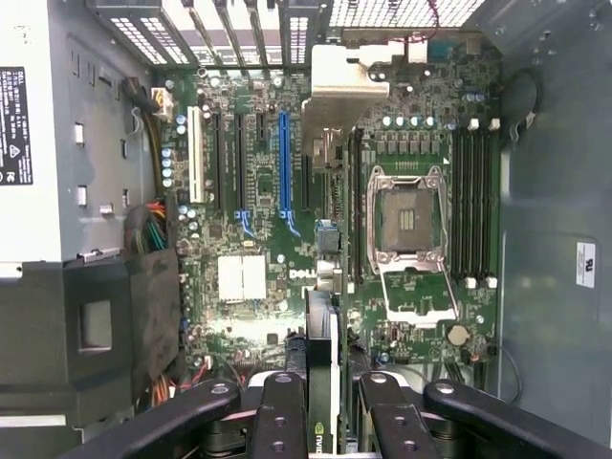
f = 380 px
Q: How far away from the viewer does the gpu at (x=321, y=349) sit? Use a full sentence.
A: The camera depth at the gpu at (x=321, y=349) is 13.0 cm.
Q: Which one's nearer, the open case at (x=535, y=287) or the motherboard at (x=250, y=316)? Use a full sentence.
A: Weighing the open case at (x=535, y=287) against the motherboard at (x=250, y=316) for camera distance, the nearer is the open case.
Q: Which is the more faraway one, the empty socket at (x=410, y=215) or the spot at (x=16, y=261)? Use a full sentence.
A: Looking at the empty socket at (x=410, y=215) and the spot at (x=16, y=261), the one further back is the empty socket at (x=410, y=215).
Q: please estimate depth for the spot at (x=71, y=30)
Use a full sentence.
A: The distance between the lens and the spot at (x=71, y=30) is 22.5 cm.
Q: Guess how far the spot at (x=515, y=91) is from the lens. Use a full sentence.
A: The picture puts the spot at (x=515, y=91) at a depth of 32.9 cm.
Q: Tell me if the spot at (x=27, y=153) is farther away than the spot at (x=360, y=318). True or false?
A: false
